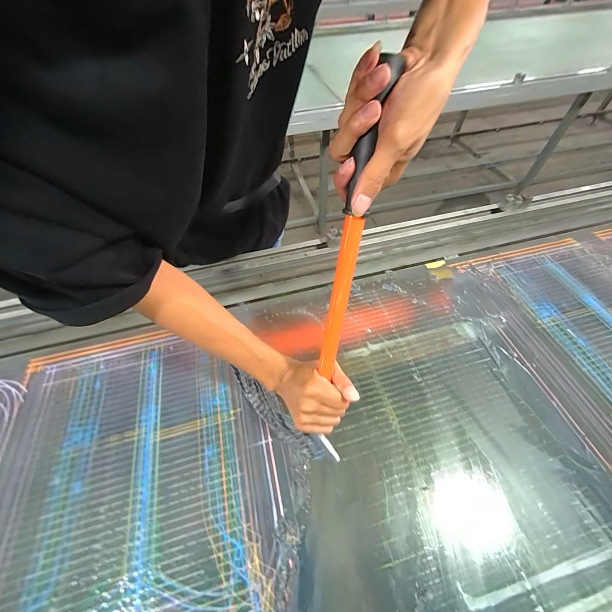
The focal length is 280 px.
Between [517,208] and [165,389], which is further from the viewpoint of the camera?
[517,208]

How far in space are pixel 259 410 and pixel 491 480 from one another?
0.345 metres

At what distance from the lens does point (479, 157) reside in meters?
2.088

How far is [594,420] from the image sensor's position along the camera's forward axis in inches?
16.82

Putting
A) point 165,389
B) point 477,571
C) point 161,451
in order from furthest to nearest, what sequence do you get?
point 165,389 > point 161,451 > point 477,571

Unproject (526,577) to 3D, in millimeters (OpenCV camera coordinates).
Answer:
(264, 324, 329)

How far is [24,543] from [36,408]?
18.8cm

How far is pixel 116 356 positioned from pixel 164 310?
9.75 inches

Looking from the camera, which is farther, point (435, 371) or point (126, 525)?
point (435, 371)

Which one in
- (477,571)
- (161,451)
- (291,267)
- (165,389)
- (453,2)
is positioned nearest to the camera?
(453,2)

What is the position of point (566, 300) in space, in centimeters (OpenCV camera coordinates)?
(51.6, -1.1, 54.7)

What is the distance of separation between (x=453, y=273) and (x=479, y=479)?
0.385 meters

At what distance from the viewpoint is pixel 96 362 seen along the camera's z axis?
1.624 ft

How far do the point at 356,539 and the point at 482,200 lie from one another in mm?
2342

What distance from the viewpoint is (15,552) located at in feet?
1.135

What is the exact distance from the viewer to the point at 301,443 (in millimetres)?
395

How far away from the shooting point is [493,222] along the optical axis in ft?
2.187

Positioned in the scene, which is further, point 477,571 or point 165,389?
point 165,389

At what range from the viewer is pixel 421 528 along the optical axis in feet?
1.159

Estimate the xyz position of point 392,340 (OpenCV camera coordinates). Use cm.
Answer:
(15.9, 6.4, 51.0)

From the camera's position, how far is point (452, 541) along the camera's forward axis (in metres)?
0.347

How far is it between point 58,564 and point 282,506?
0.277 m

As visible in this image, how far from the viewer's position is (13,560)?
34.2cm
